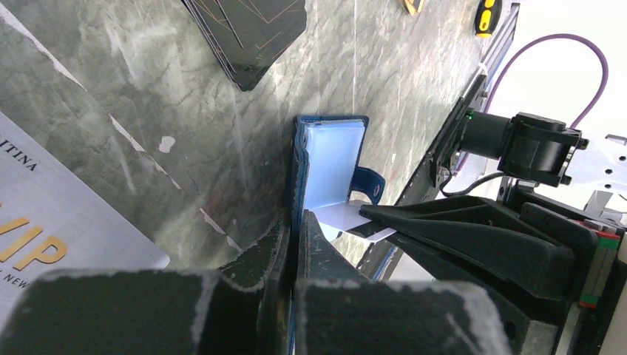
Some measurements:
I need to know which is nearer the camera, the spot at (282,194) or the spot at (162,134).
The spot at (162,134)
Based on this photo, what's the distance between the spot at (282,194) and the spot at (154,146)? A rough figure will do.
0.09 meters
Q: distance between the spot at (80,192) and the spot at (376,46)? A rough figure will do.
0.21 meters
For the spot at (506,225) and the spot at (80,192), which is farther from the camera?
The spot at (506,225)
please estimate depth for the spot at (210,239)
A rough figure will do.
0.16 meters
